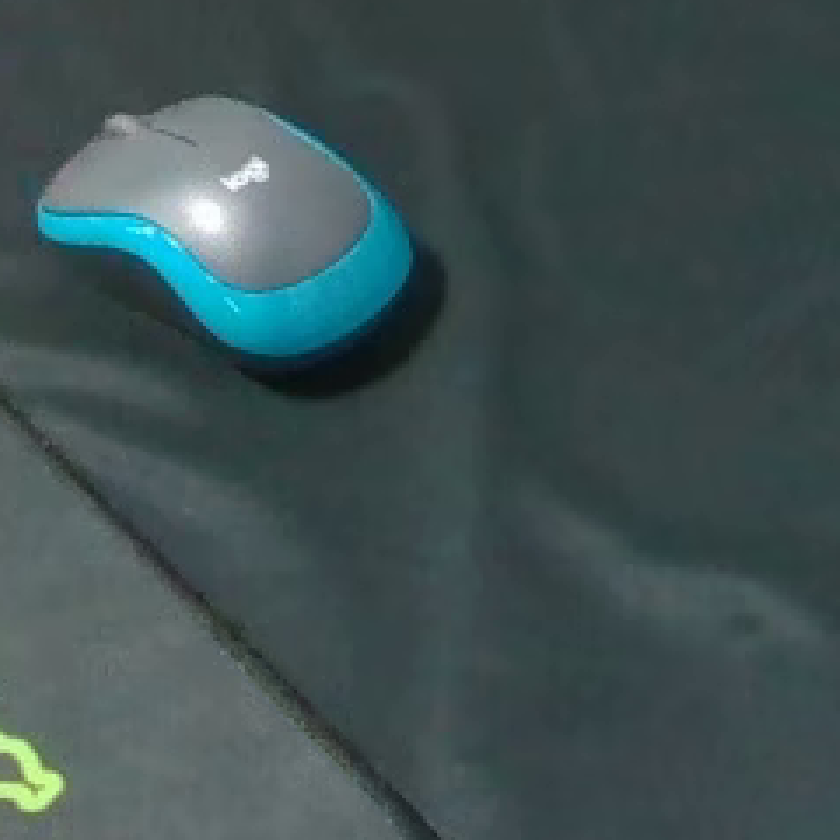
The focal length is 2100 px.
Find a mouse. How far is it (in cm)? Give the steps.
Position in the image: (229, 225)
Endpoints: (95, 137), (387, 310)
Size in the image = sqrt((387 - 95)**2 + (310 - 137)**2) = 339 px
Actual size ~ 8.1 cm
Depth = focal length * actual size / size in the image = 2100 * 8.1 / 339 = 50.2 cm
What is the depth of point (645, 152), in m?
0.538
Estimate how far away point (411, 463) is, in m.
0.470
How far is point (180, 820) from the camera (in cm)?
41.0
